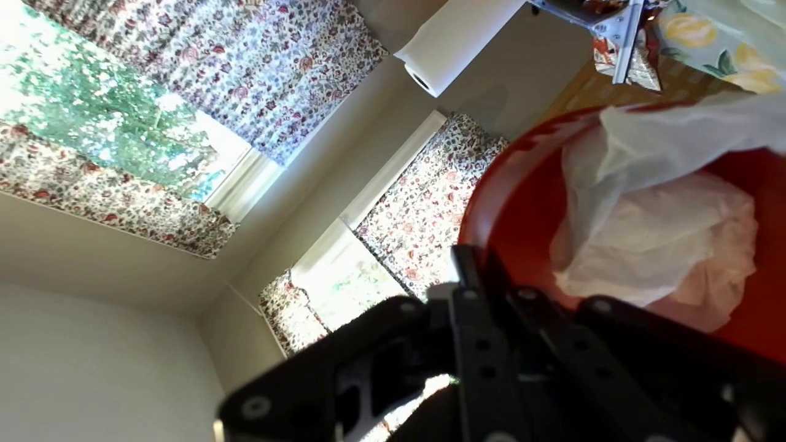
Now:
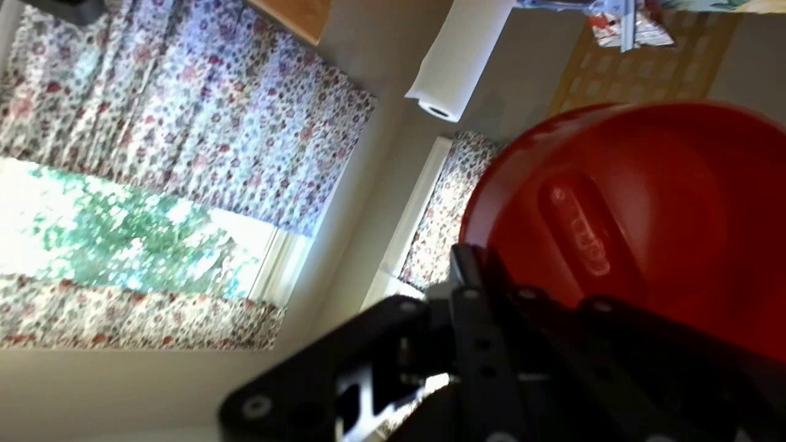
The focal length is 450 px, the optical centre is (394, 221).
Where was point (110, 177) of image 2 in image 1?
[92, 38]
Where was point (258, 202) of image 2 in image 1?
[238, 114]
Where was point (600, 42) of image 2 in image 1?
[597, 66]
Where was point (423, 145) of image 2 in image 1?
[419, 113]
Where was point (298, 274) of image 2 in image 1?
[260, 196]
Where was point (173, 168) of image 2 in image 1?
[160, 52]
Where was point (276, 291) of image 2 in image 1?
[233, 206]
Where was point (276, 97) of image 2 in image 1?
[286, 15]
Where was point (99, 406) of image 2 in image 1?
[24, 260]
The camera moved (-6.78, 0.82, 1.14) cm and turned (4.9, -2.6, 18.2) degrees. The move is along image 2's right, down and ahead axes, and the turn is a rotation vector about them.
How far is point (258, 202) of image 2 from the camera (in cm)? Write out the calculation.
Same point in image 1: (238, 114)
Lens distortion: small
Corrected for the turn = (238, 114) rotated by (-4.9, 2.6, -18.2) degrees = (243, 204)
Parallax in x = 243 - 258 = -15 px
Pixels from centre = 243 - 394 = -151 px
Depth = (focal length * move right - pixels from centre * move ahead) / parallax = (450 * (-6.78) - (-151) * 1.14) / (-15) = (-3051 - (-172.14)) / (-15) = -2878.86 / (-15) = 191.9 cm
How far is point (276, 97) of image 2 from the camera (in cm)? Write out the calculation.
Same point in image 1: (286, 15)
Lens distortion: small
Corrected for the turn = (286, 15) rotated by (-4.9, 2.6, -18.2) degrees = (260, 100)
Parallax in x = 260 - 276 = -16 px
Pixels from centre = 260 - 394 = -134 px
Depth = (focal length * move right - pixels from centre * move ahead) / parallax = (450 * (-6.78) - (-134) * 1.14) / (-16) = (-3051 - (-152.76)) / (-16) = -2898.24 / (-16) = 181.1 cm
